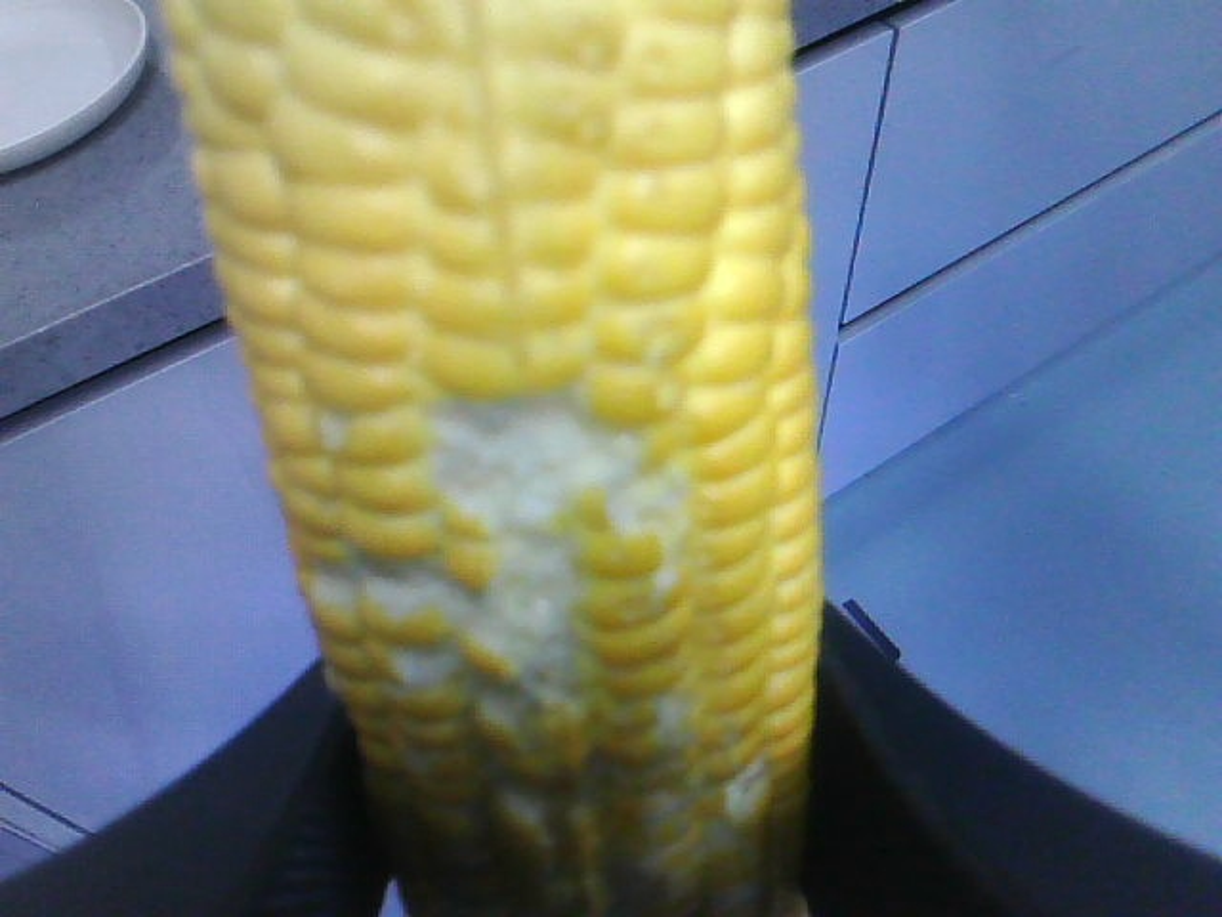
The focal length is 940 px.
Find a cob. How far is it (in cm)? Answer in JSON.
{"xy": [506, 224], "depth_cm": 6.8}
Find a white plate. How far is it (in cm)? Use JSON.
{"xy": [69, 52], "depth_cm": 56.5}
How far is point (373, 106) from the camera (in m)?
0.064
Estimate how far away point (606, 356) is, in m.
0.071
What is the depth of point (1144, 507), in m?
1.331
